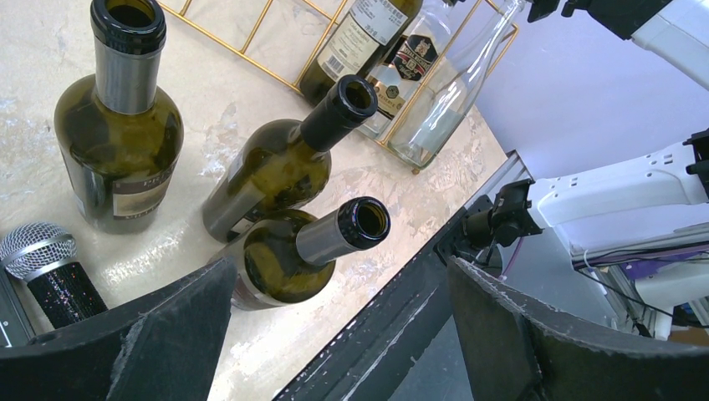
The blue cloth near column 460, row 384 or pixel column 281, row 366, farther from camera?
blue cloth not visible

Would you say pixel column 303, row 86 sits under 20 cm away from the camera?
no

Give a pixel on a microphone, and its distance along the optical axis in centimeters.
column 46, row 263, 30 cm

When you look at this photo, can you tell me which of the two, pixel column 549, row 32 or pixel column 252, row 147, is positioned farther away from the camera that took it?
pixel column 549, row 32

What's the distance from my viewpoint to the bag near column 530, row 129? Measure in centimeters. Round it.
not in view

